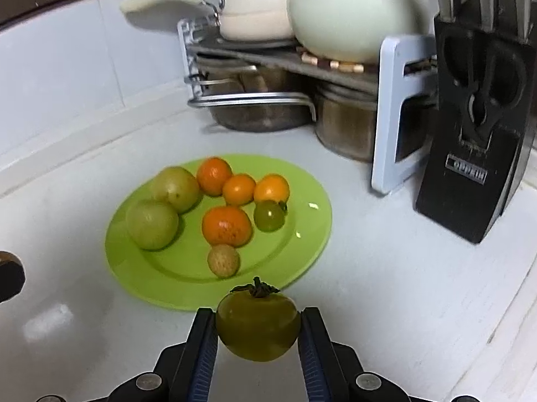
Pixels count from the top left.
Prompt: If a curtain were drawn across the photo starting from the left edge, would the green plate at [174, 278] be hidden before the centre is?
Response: yes

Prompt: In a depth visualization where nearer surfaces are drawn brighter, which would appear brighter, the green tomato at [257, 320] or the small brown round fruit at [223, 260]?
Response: the green tomato

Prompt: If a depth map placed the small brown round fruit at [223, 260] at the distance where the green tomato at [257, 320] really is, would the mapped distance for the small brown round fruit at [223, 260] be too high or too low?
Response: too low

